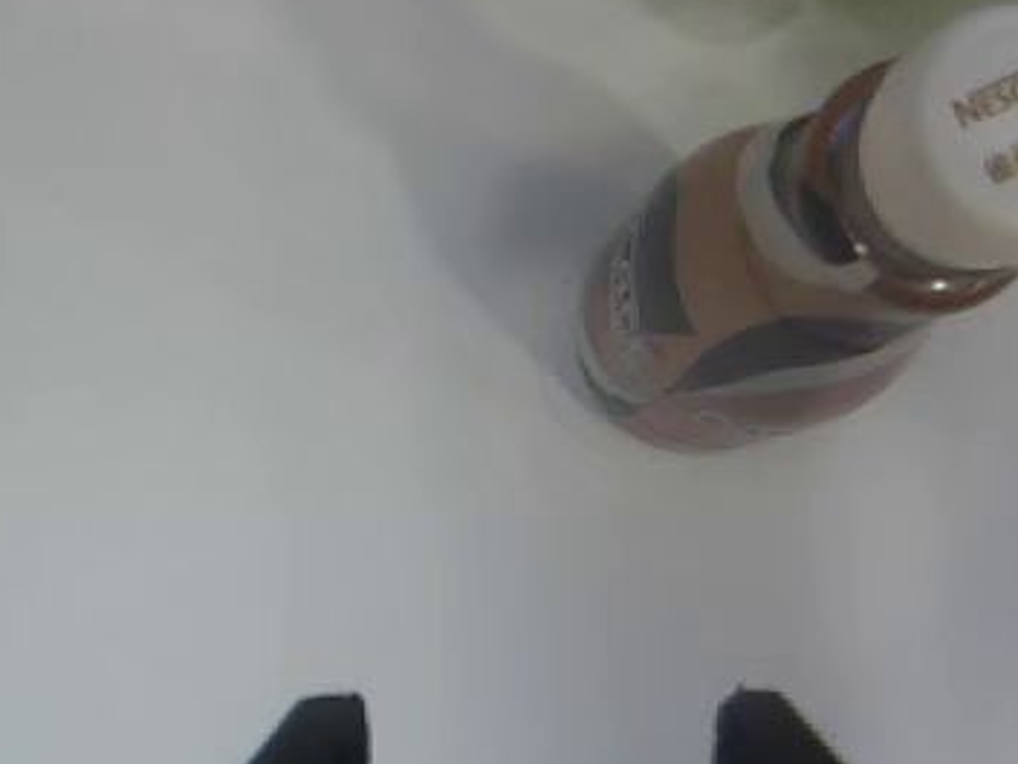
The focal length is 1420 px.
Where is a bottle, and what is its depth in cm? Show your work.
Pixel: (793, 259)
Opposite edges: (800, 118), (915, 349)
Apparent span = √((915 − 800)² + (349 − 118)²) = 258 px
True span ≈ 4.3 cm
Depth = focal length × true span / apparent span = 1420 × 4.3 / 258 = 23.7 cm
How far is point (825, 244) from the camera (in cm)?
21.2
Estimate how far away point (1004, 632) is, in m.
0.35
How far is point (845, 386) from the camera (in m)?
0.26
